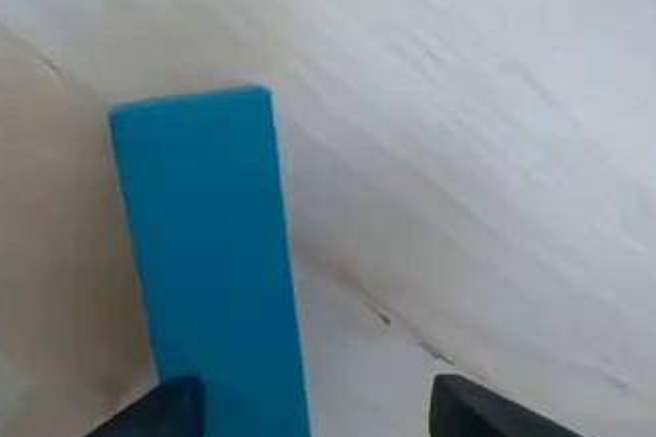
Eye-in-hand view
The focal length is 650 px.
* **alignment offset from the gripper's centerline to the blue block:** 0.018 m to the left; 0.021 m up
